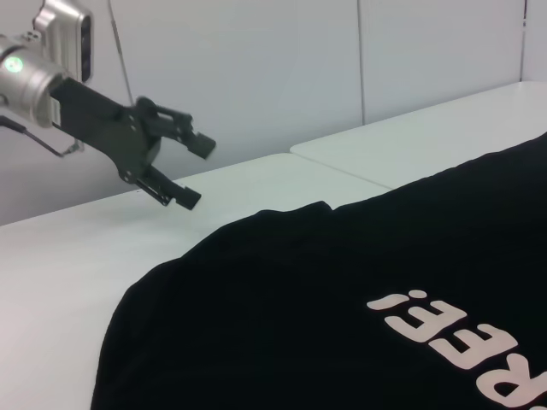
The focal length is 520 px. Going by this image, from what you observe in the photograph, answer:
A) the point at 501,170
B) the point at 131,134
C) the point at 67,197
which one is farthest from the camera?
the point at 67,197

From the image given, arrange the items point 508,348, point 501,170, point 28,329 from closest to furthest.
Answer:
point 508,348
point 28,329
point 501,170

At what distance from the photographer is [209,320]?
1.354 ft

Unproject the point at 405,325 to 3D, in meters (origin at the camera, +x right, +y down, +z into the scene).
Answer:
(0.093, 0.087, 0.381)

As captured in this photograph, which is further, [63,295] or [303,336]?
[63,295]

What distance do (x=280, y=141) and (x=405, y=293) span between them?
1.740 ft

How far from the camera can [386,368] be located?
0.34 m

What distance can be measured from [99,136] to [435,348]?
0.36 metres

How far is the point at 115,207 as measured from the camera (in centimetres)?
70.4

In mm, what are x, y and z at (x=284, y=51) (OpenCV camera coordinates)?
(9, -256, 859)

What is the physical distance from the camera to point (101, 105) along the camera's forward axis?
0.50 m

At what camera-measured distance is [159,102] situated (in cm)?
80.1

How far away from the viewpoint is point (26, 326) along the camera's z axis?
449 millimetres

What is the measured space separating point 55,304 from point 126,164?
14.9cm

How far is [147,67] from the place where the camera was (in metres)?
0.78

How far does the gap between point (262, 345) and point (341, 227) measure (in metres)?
0.20

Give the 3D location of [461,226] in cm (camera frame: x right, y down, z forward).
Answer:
(18.2, 2.0, 51.9)

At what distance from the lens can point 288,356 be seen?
361 mm

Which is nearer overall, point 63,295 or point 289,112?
point 63,295

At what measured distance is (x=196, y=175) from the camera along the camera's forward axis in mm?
790

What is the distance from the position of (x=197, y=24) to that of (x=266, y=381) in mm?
606

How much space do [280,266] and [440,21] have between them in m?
0.70

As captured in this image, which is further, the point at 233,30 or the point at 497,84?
the point at 497,84
